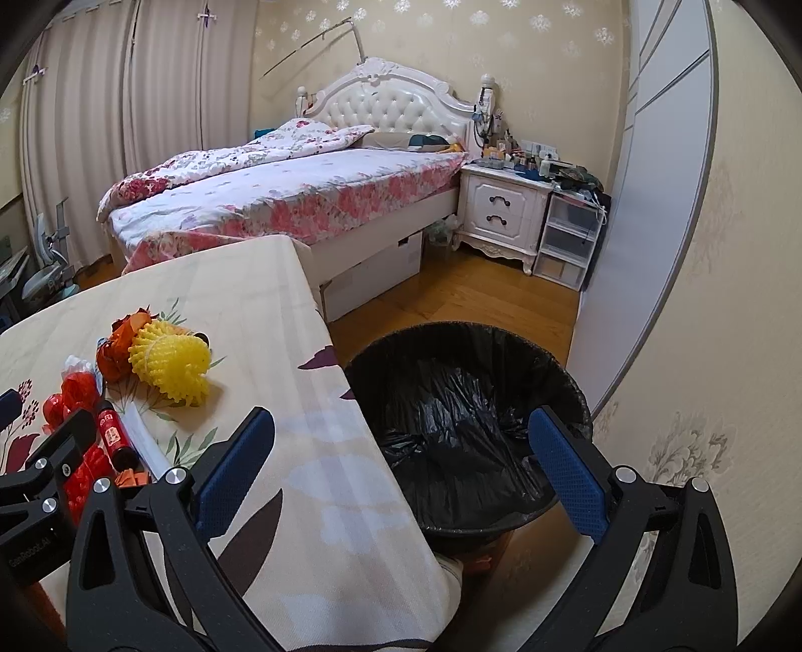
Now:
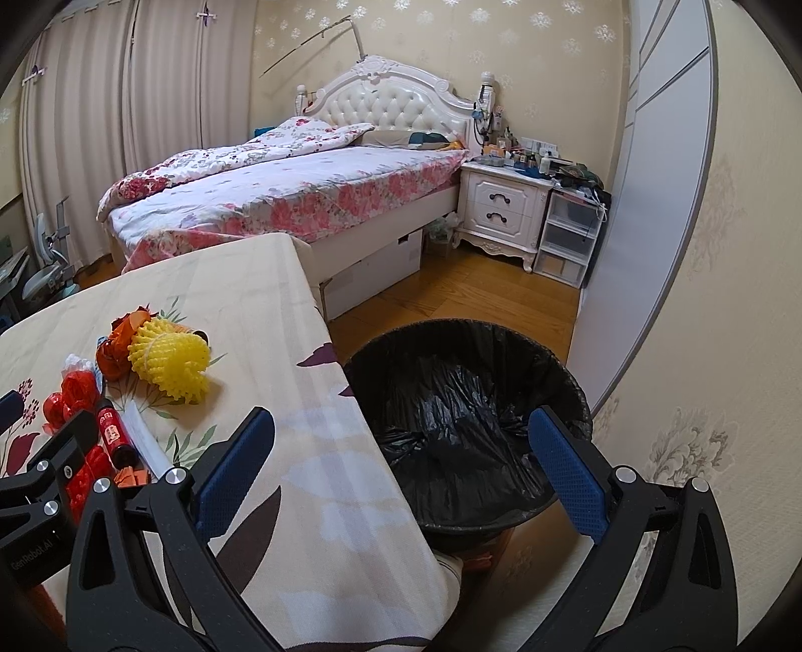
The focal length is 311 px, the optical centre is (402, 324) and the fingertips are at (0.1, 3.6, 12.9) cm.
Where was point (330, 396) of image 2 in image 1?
[330, 400]
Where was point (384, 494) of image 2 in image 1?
[384, 497]
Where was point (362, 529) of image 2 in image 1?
[362, 533]
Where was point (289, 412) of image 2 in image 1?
[290, 415]
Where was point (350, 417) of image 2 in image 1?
[350, 420]
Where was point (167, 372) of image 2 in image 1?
[168, 375]
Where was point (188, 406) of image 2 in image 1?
[188, 409]
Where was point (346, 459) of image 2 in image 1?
[346, 462]
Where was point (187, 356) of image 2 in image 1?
[188, 358]
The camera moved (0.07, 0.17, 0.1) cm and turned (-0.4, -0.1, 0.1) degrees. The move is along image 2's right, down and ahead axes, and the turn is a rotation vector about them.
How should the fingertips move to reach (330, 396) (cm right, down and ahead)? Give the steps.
Match in image 1: (330, 400)
Lens distortion: small
Without the rotation = (330, 400) rotated by (0.4, 0.1, -0.1) degrees = (331, 398)
Disparity in y = 398 − 396 = 2 px, too small to triangulate
Depth ≈ 20.8 cm
Right of the camera ≈ -5.1 cm
Down from the camera ≈ 5.1 cm
From the fingertips = (right, down, depth) − fingertips = (-5.1, 5.1, 20.8) − (0.1, 3.6, 12.9) = (-5.2, 1.5, 7.9) cm
Between the fingers? no
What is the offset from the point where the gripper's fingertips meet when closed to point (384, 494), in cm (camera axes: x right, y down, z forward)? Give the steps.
Match in image 1: (384, 497)
Lens distortion: too large to triangulate
Depth ≈ 15.5 cm
Right of the camera ≈ -1.0 cm
Down from the camera ≈ 9.5 cm
From the fingertips = (right, down, depth) − fingertips = (-1.0, 9.5, 15.5) − (0.1, 3.6, 12.9) = (-1.1, 5.9, 2.6) cm
Between the fingers? no
